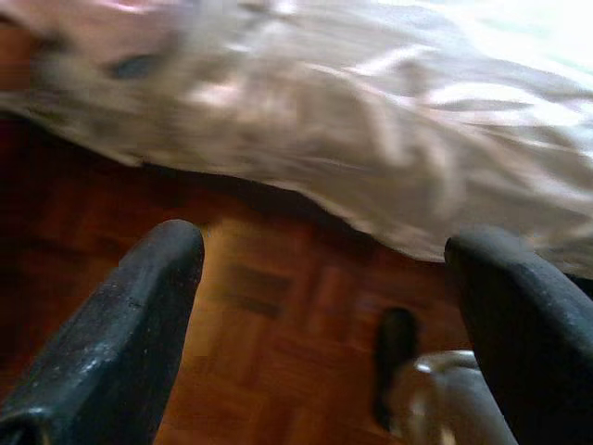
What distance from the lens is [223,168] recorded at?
39.7 cm

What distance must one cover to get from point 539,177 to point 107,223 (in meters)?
0.877

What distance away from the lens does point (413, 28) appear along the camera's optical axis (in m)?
0.279

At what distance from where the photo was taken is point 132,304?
6.2cm

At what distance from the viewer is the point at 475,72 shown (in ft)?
0.913

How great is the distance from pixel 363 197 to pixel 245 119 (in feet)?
0.447

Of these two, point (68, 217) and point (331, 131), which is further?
point (68, 217)

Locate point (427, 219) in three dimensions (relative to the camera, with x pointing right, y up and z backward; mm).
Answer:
(125, 3, -354)

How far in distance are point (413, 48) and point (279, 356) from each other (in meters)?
0.540

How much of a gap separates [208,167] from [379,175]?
188 mm

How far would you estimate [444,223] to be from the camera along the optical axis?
1.150 feet

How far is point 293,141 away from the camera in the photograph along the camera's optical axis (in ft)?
1.023

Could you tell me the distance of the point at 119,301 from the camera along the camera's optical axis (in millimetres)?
63

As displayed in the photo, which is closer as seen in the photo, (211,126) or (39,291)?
(211,126)

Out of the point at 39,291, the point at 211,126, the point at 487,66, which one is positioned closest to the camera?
the point at 487,66

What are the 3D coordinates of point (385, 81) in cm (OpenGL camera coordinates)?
(6.7, 10.5, -27.8)

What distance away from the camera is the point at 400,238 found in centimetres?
40.6

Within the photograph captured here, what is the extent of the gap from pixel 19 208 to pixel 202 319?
594 millimetres

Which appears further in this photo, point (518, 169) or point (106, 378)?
point (518, 169)

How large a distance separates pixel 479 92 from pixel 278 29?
0.158 metres

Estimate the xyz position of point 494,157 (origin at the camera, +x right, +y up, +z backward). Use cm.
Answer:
(15.3, 5.0, -28.6)

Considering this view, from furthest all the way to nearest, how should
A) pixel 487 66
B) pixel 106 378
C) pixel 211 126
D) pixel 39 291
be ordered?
pixel 39 291
pixel 211 126
pixel 487 66
pixel 106 378

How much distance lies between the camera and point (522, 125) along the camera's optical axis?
0.278 metres
